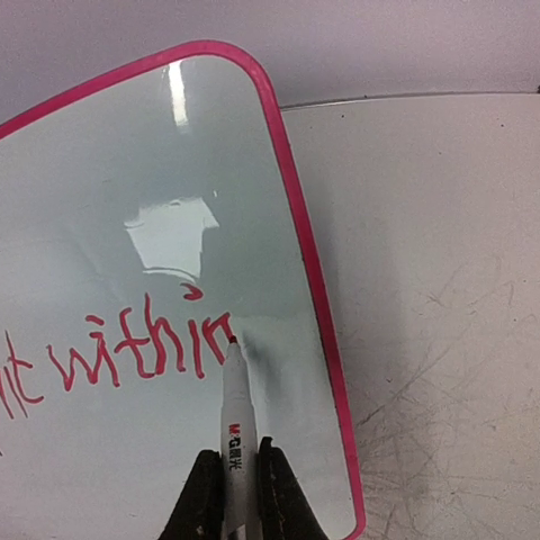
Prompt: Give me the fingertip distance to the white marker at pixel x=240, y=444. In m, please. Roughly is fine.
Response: 0.01

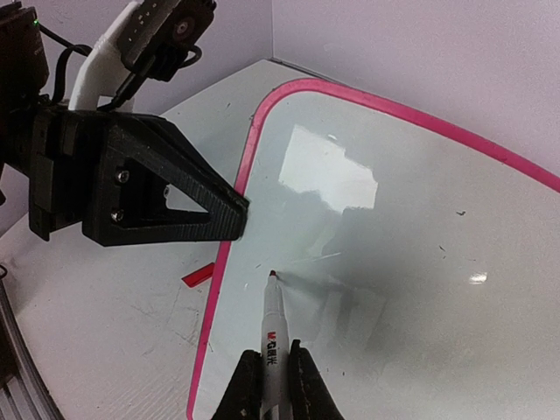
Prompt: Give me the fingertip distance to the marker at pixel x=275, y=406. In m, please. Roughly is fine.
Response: 0.03

